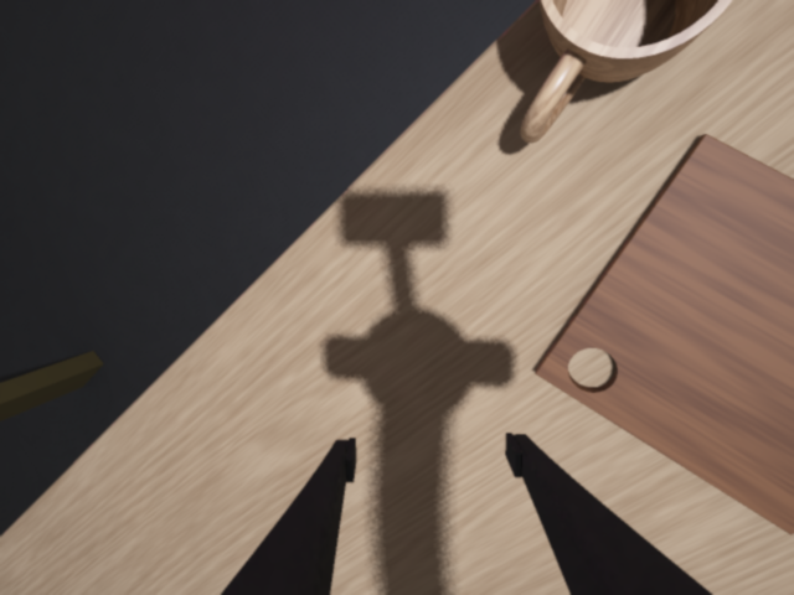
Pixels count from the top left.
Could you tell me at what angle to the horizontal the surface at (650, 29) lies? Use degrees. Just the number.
0
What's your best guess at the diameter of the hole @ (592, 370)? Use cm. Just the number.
2.7
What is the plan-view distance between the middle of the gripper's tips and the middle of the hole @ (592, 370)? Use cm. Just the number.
6.4
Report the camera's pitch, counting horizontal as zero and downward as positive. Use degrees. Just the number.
69
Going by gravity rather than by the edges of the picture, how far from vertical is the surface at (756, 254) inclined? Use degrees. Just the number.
90
